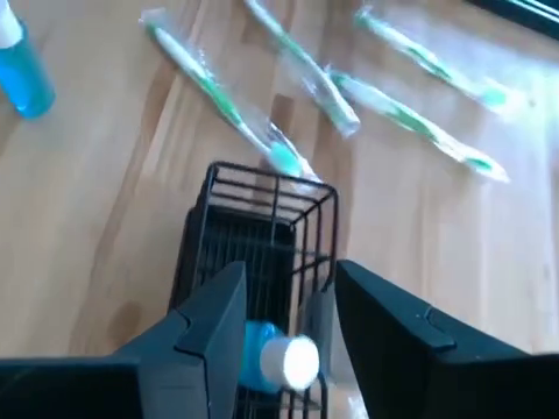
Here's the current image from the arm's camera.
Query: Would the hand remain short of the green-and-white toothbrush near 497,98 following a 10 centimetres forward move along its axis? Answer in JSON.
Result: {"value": true}
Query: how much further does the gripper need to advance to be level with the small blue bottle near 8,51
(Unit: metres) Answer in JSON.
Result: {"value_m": 0.142}
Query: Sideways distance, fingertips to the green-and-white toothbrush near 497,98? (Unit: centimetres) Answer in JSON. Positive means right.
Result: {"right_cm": 25.4}
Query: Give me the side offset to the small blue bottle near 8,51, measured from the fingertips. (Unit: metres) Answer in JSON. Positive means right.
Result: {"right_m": -0.159}
